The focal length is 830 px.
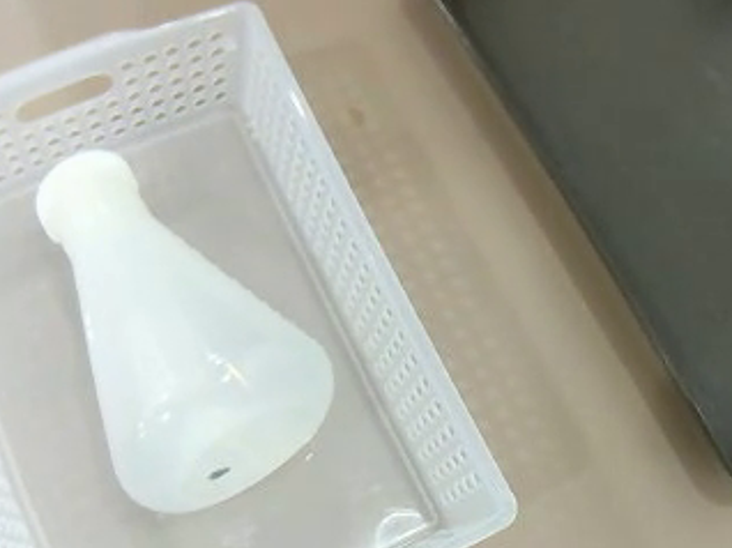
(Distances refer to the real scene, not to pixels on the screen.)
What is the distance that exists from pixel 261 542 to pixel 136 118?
232 mm

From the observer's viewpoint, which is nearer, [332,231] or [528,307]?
[332,231]

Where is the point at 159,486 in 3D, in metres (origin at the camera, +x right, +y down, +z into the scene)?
(-0.083, 0.082, 0.319)

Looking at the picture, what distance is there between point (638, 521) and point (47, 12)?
0.46 metres

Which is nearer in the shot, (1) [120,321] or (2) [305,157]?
(1) [120,321]

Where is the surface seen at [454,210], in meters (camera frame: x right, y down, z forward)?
(0.049, -0.036, 0.466)

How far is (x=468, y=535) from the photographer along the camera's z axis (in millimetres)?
324

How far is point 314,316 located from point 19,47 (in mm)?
254

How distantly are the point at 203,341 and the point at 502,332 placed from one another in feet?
0.58

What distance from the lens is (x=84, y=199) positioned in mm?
383

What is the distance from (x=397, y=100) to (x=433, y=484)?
0.23 metres

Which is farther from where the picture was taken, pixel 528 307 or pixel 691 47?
pixel 691 47

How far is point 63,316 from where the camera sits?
41.4 centimetres

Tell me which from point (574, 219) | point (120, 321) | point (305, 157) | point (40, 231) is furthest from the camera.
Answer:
point (574, 219)

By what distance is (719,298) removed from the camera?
1.523 ft

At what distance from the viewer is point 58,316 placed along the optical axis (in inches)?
16.30

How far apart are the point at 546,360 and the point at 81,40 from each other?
33.5 cm

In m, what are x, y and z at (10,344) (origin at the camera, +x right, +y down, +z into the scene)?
(-0.185, 0.032, 0.405)

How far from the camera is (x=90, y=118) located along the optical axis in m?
0.42

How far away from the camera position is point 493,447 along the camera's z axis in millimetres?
416

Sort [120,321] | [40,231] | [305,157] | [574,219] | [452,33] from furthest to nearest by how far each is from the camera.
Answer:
1. [452,33]
2. [574,219]
3. [40,231]
4. [305,157]
5. [120,321]

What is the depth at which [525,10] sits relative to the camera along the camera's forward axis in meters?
0.53

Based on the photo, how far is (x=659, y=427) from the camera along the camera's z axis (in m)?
0.43
